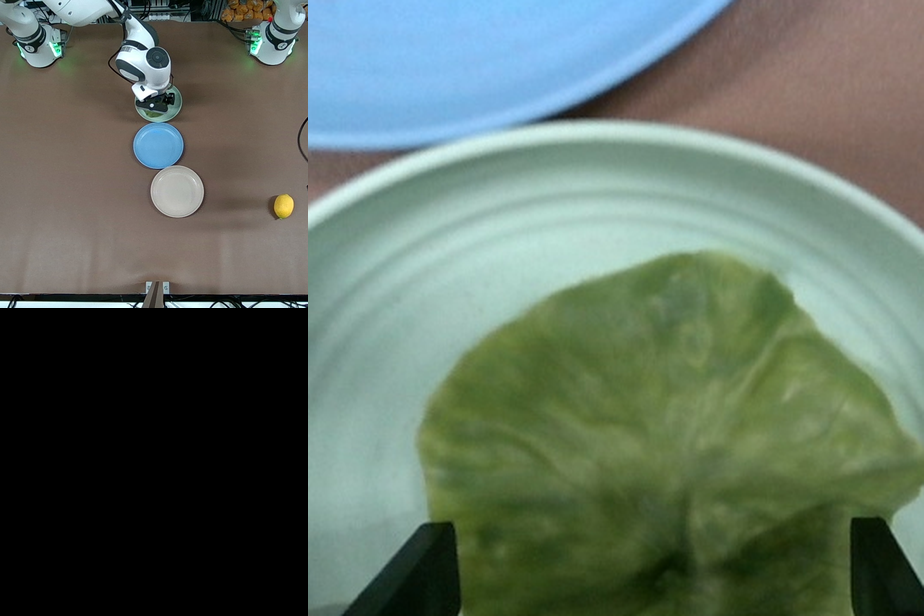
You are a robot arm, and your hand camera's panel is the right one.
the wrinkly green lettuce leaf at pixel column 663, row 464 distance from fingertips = 2.6cm.
